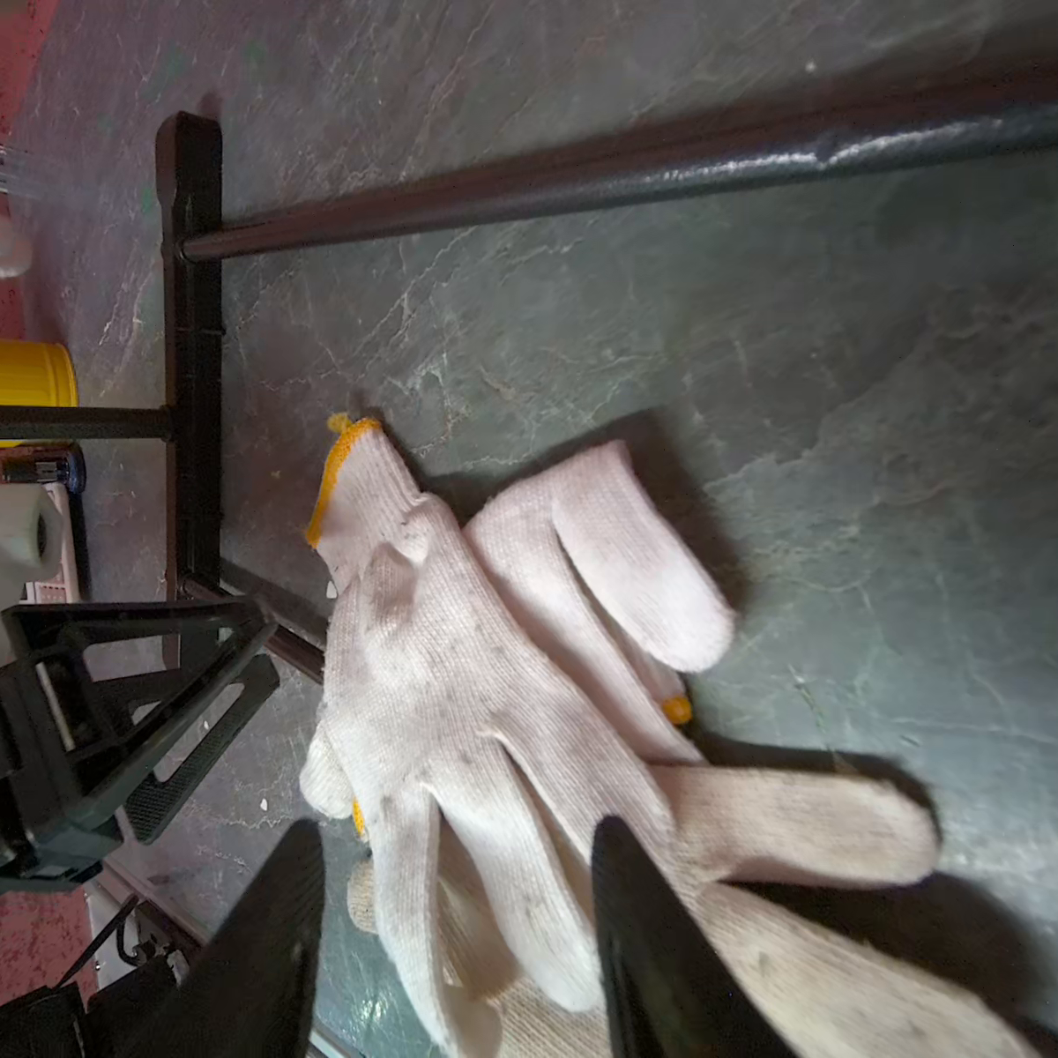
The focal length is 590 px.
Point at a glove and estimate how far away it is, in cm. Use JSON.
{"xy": [460, 733], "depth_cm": 17.4}
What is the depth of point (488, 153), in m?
0.209
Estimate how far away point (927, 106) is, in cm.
11.8
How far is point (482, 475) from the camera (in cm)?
22.3
